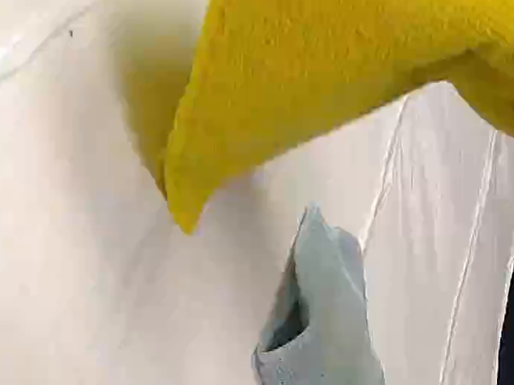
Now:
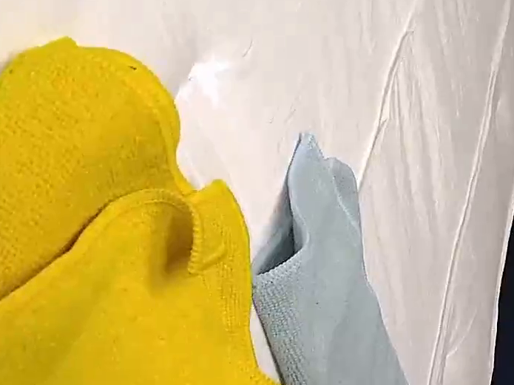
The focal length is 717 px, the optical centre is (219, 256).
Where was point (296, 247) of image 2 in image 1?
[301, 324]
